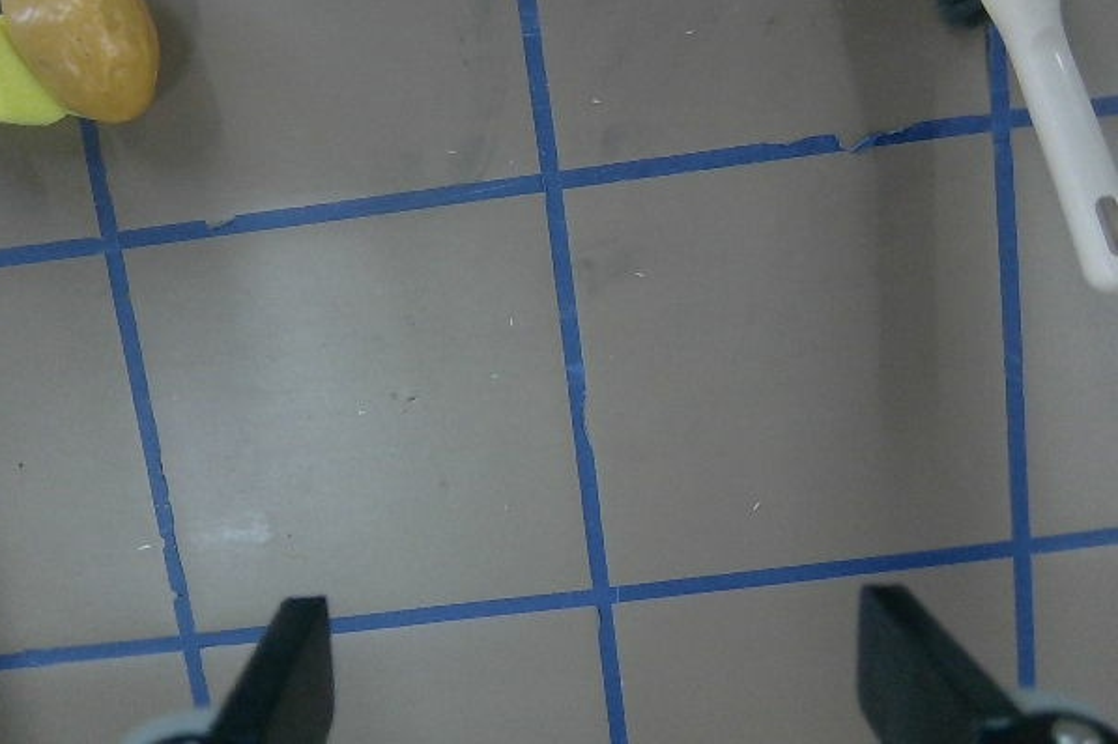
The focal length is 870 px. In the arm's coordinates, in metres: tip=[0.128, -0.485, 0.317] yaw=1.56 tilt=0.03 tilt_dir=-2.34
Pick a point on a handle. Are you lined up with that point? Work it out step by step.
Handle: pixel (1077, 156)
Going straight down, the gripper lands at: (564, 355)
Offset right in the image ≈ 0.227 m
Offset up in the image ≈ 0.096 m
Image right, in the arm's axes = (cos(yaw), sin(yaw)) = (cos(1.56), sin(1.56)) = (0.011, 1.000)
Image up, in the arm's axes = (-sin(yaw), cos(yaw)) = (-1.000, 0.011)
Move = offset right × image right + offset up × image up = 0.227 × (0.011, 1.000) + 0.096 × (-1.000, 0.011) = (-0.094, 0.228) m
Target = tip + move = (0.128, -0.485) + (-0.094, 0.228) = (0.034, -0.257) m
Length of the move = √((-0.094)² + 0.228²) = 0.247 m
Lined up (within 0.02 m)? 0.247 ≥ 0.02, so no
